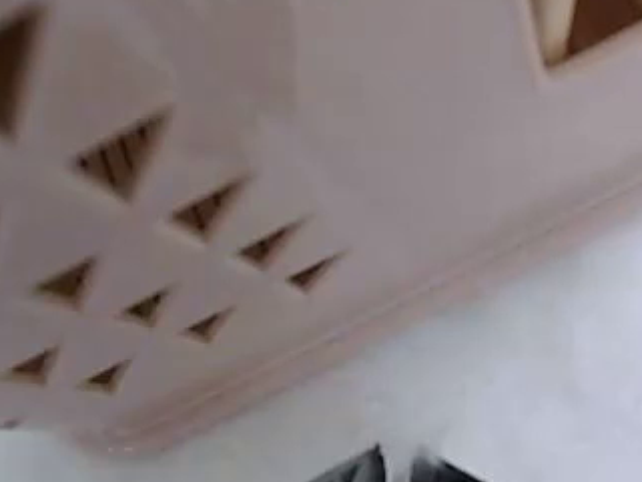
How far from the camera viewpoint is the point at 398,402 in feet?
0.521

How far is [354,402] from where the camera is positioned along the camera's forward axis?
161mm

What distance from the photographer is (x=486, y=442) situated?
15.3cm

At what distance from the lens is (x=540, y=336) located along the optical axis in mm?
156

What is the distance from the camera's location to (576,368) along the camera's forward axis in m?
0.152

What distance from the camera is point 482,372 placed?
0.514ft

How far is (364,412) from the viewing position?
160 millimetres

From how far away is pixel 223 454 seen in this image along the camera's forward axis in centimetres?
16.3

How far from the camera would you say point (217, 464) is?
0.163m
